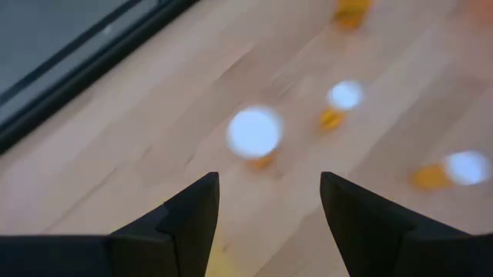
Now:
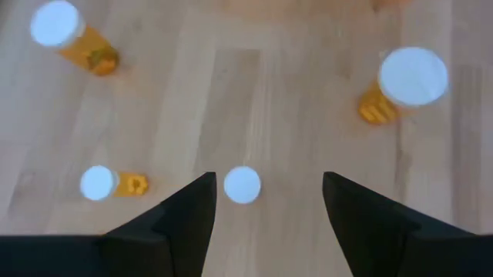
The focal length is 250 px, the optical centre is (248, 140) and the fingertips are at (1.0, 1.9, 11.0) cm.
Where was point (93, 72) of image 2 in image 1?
[333, 25]
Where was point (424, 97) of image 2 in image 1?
out of view
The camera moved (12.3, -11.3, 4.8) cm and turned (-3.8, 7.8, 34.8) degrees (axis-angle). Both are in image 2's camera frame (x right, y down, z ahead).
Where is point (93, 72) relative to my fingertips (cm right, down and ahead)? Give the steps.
Same point in image 1: (333, 25)
Lens distortion: small
With the camera's turn undone = (333, 25) rotated by (3.8, -7.8, -34.8) degrees = (215, -12)
Parallax in x = 215 − 93 = 122 px
Pixels from centre = 215 − 248 = -33 px
Depth = (focal length × move right − pixels from centre × move ahead) ÷ parallax = (250 × 12.3 − (-33) × 4.8) ÷ 122 = (3075 − (-158.4)) ÷ 122 = 3233.4 ÷ 122 = 26.5 cm
Right of the camera ≈ -16.6 cm
Down from the camera ≈ -7.3 cm
From the fingertips = (right, down, depth) − fingertips = (-16.6, -7.3, 26.5) − (1.0, 1.9, 11.0) = (-17.6, -9.2, 15.5) cm
Would the fingertips close on that exact spot? no
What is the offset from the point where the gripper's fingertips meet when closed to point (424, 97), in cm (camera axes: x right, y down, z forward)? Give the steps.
Same point in image 1: out of view, so can't triangulate
Depth ≈ 16.9 cm
Right of the camera ≈ 12.1 cm
Down from the camera ≈ -3.0 cm
From the fingertips = (right, down, depth) − fingertips = (12.1, -3.0, 16.9) − (1.0, 1.9, 11.0) = (11.1, -4.9, 5.9) cm
Would the fingertips close on that exact spot? no
